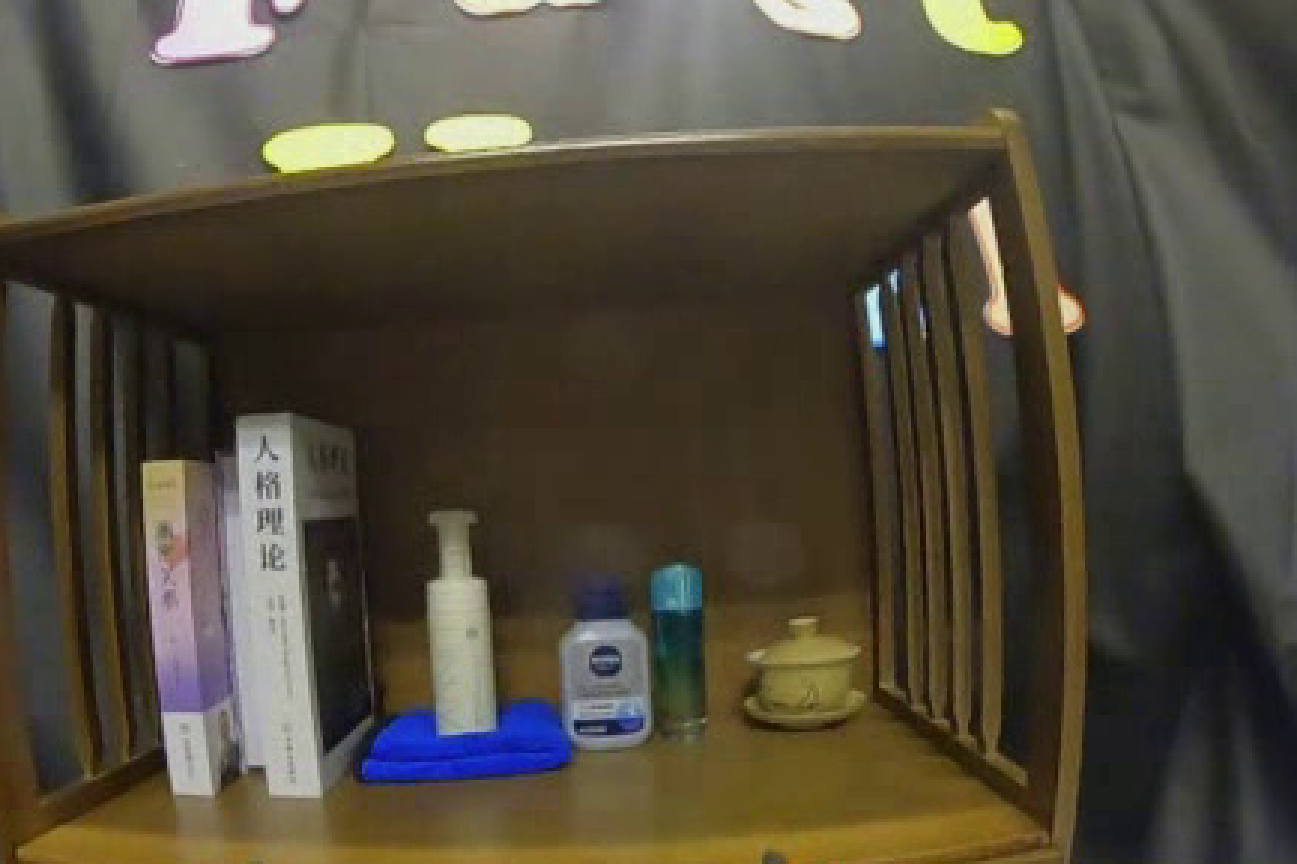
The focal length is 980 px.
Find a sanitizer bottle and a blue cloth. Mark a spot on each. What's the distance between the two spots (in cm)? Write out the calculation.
Sanitizer bottle: pixel (611, 701), depth ≈ 65.9 cm
Blue cloth: pixel (410, 754), depth ≈ 60.9 cm
Gap across the image ≈ 13.6 cm
Depth gap = 65.9 − 60.9 = 5.0 cm
Distance = √(gap across the image² + depth gap²) = √(13.6² + 5.0²) = 14.5 cm
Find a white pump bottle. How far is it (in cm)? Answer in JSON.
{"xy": [464, 635], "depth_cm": 68.0}
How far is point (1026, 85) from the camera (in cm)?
133.9
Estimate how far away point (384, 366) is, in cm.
80.0
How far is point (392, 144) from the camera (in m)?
1.22
